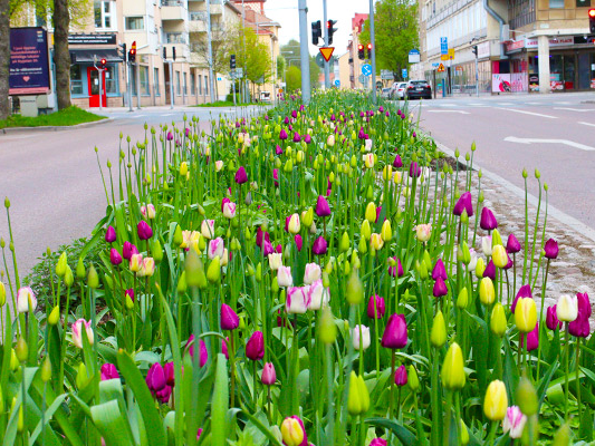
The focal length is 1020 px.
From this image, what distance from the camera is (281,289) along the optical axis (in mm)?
2684

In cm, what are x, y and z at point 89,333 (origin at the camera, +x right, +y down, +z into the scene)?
(-41, 22, 202)

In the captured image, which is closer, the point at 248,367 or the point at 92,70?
the point at 248,367

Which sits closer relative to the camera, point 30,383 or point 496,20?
point 30,383

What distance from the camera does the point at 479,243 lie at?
5844 mm

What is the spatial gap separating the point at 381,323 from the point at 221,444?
47.6 inches

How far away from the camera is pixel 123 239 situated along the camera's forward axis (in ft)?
13.2

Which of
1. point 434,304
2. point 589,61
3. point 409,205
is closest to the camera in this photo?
point 434,304

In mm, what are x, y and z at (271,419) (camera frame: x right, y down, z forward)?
(-51, 394, 2033)

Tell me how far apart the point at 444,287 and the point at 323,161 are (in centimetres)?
277

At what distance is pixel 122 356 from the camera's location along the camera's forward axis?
1.49 m

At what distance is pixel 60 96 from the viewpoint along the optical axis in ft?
106

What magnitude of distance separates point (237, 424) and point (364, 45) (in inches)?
1539

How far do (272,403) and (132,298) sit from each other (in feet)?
1.87

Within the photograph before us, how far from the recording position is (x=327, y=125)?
26.0 feet

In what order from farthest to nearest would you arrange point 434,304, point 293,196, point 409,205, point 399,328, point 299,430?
point 293,196 > point 409,205 > point 434,304 > point 399,328 > point 299,430

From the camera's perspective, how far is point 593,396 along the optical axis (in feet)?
7.71

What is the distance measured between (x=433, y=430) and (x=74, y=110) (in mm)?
31216

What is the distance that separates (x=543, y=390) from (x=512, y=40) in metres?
71.4

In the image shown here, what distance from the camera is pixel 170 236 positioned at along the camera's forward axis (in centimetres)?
360

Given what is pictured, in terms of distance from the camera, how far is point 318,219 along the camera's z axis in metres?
4.07

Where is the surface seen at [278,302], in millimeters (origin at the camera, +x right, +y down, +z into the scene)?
(-52, 221, 2813)
